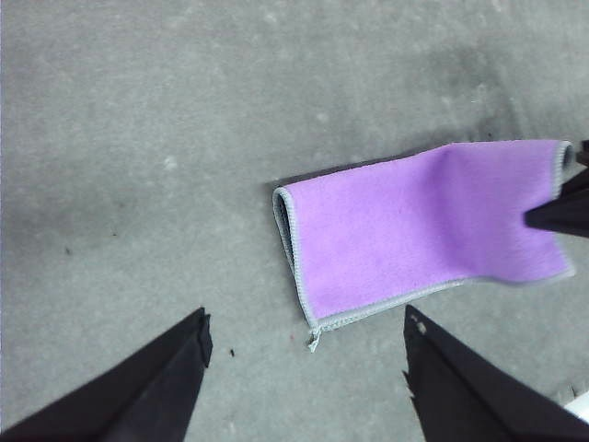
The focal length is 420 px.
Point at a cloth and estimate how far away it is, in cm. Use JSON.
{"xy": [379, 235], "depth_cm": 33.2}
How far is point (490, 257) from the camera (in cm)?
31.8
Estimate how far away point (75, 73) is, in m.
0.285
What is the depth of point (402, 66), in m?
0.382
